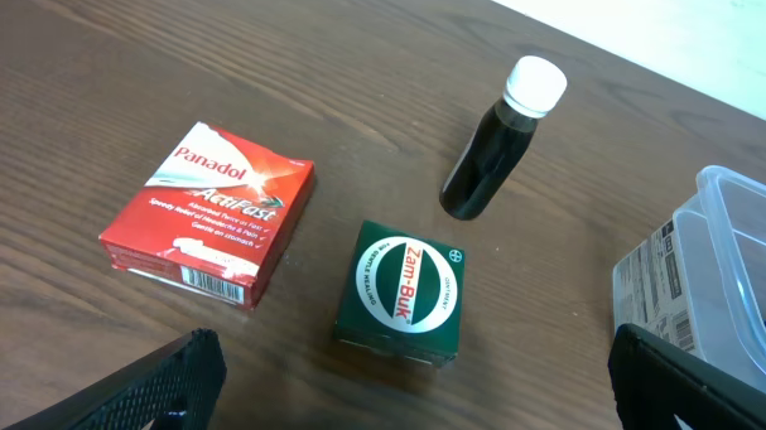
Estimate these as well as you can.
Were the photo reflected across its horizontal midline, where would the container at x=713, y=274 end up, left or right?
right

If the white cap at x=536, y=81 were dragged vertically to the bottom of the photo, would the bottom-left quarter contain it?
no

